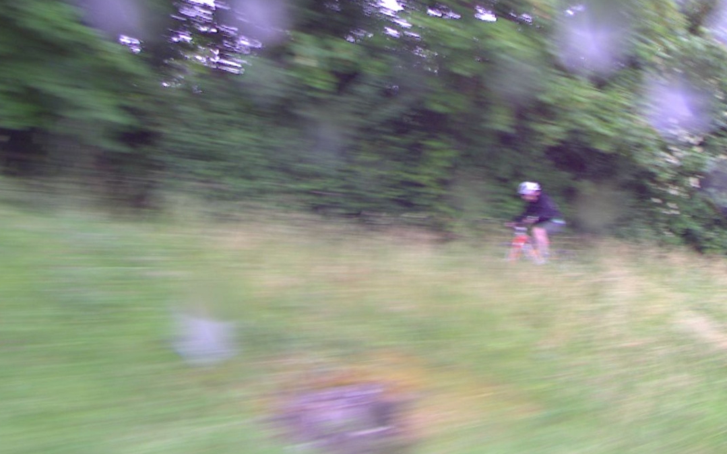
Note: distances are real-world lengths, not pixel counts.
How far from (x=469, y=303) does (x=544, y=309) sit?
106 centimetres

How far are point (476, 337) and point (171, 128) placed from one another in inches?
226

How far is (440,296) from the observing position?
7.00 meters

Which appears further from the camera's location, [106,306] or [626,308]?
[626,308]

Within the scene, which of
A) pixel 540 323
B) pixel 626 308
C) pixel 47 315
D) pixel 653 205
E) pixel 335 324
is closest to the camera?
pixel 47 315

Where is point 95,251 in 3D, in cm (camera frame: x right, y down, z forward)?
(-223, 20, 572)

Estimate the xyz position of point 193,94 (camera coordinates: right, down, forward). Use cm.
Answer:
(-264, -198, 1066)

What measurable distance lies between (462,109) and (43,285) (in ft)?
26.2

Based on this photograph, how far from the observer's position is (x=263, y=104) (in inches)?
410

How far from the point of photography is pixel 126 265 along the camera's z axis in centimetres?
553

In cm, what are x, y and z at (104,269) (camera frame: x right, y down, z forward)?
(-204, 33, 540)

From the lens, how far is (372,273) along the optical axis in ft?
22.4

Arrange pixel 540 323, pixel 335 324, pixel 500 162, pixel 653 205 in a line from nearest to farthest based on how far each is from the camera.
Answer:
pixel 335 324, pixel 540 323, pixel 500 162, pixel 653 205

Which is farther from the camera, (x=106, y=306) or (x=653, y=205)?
(x=653, y=205)

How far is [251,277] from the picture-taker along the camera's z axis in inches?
233

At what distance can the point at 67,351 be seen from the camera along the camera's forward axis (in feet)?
14.6

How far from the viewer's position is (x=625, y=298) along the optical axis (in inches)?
302

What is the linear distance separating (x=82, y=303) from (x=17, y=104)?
568 cm

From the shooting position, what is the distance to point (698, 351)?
5449 mm

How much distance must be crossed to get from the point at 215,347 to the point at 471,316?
266cm

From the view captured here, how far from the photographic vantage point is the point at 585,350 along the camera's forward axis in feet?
21.5

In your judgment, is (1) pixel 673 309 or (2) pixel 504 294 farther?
(1) pixel 673 309

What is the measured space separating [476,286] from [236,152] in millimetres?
4427
